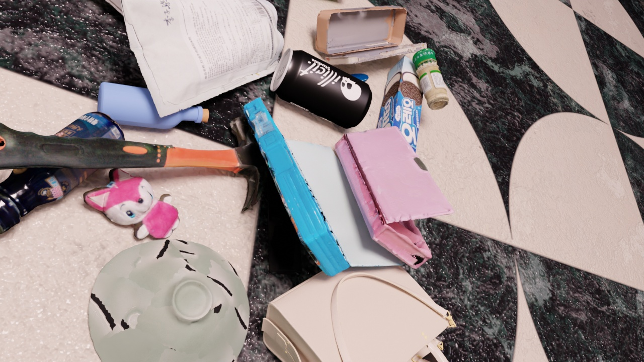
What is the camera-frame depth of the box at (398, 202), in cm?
62.2
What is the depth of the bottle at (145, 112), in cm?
58.1
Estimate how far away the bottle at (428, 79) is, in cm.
81.8
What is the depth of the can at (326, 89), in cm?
72.2
